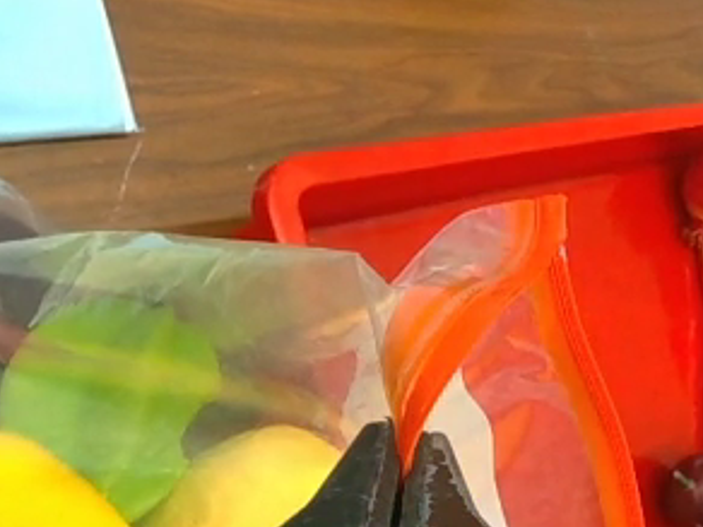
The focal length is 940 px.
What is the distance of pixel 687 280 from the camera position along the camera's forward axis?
2.002 feet

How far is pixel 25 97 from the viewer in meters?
0.378

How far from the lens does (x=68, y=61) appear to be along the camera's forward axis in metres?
0.390

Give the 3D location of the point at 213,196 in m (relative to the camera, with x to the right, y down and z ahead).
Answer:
(-0.059, -0.029, 0.421)

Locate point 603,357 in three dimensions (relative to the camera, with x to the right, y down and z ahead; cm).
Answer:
(14.9, 5.6, 54.3)

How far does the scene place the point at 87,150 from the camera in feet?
1.285

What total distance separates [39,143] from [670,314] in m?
0.397

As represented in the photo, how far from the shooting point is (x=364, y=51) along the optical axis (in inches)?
19.29

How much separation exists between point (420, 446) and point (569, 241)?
16.99 inches

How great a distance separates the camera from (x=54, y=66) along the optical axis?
0.387m

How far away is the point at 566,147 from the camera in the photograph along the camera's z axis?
0.454m

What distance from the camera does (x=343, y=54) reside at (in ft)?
1.581

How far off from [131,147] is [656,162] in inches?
14.05

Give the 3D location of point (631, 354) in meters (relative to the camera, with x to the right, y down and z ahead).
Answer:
(0.172, 0.056, 0.559)

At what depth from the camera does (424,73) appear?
0.513 metres
